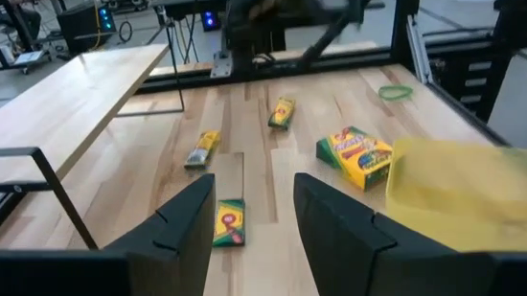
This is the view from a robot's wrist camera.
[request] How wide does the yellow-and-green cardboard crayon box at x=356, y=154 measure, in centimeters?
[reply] about 9.8 cm
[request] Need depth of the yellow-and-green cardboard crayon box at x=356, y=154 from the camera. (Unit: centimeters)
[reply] about 43.1 cm
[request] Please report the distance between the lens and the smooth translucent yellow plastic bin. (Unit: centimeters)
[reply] about 38.1 cm
